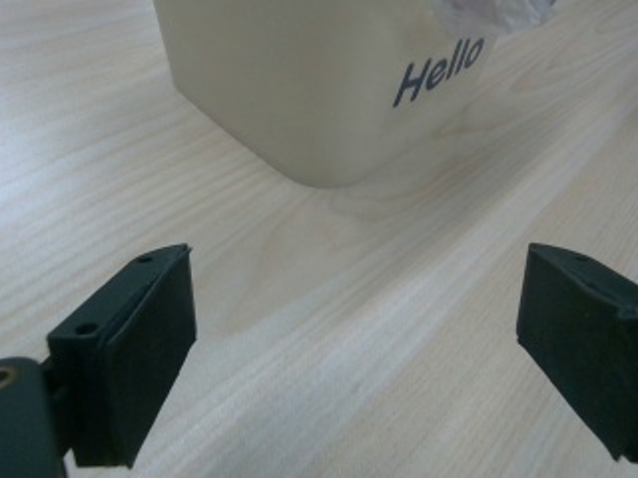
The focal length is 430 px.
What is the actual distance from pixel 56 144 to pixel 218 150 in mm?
79

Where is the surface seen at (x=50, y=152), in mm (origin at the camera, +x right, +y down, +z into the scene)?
(-130, -42, 210)

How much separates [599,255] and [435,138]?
0.337ft

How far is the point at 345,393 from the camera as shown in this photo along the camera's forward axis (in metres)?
0.149

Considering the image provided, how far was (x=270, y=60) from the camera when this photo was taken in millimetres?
174

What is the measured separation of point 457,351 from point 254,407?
0.254 feet

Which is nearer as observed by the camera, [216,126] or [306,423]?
[306,423]

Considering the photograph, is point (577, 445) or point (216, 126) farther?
point (216, 126)

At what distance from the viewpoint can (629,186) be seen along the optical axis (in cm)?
23.9

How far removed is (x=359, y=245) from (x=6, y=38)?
262 mm

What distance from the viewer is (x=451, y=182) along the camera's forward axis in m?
0.223

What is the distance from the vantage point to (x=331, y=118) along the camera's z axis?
17.9cm

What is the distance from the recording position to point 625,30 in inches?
14.59

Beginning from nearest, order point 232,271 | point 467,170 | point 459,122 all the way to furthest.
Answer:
1. point 232,271
2. point 467,170
3. point 459,122

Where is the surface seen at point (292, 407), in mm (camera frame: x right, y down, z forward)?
(-9, 56, 144)

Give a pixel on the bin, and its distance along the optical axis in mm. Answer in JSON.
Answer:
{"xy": [302, 90], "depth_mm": 174}

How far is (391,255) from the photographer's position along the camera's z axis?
189 mm

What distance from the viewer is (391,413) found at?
14.6 cm
